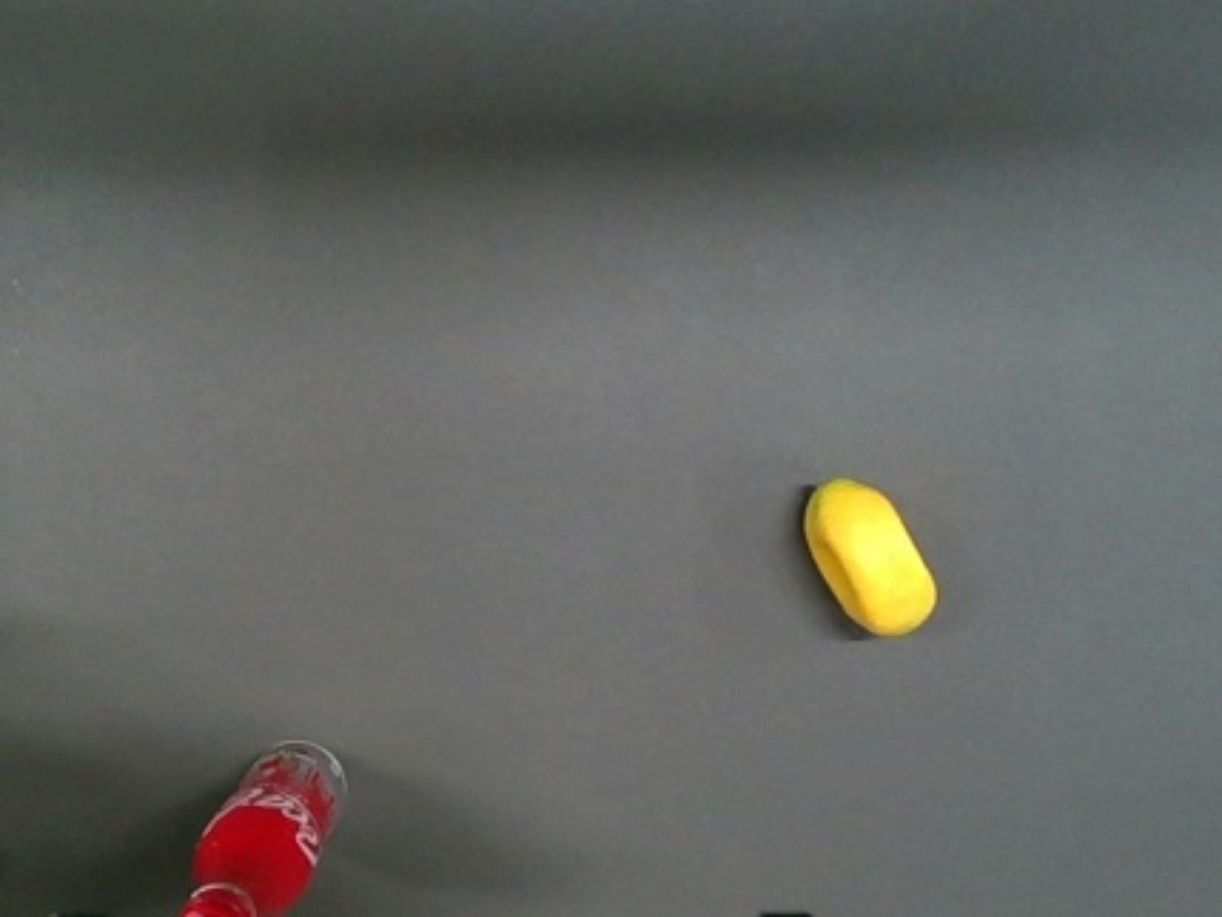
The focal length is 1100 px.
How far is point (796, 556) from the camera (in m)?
0.592
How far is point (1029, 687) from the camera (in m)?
0.601
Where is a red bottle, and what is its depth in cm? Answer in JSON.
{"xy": [252, 861], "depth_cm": 46.5}
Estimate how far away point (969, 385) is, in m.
0.583
